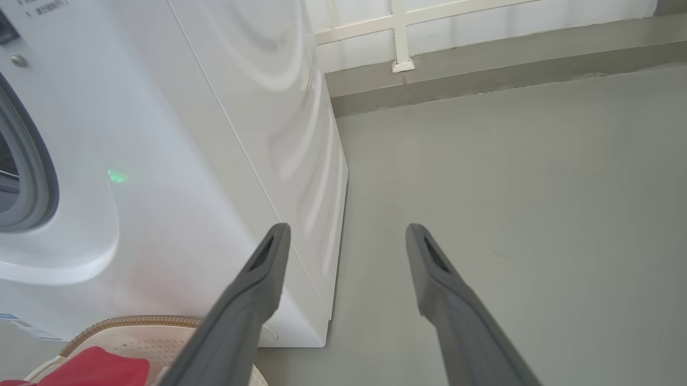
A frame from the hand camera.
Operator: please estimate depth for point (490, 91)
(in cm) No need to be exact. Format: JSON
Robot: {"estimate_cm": 97}
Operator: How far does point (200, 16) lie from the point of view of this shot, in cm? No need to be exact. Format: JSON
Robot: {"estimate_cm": 22}
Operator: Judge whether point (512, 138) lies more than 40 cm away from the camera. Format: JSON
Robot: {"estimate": true}
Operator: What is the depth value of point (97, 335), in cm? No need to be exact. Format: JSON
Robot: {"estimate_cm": 39}
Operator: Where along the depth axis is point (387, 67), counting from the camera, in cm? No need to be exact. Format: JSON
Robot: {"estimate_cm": 112}
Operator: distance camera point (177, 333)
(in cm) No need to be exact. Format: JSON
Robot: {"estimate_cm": 38}
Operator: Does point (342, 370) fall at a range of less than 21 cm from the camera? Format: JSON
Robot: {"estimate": false}
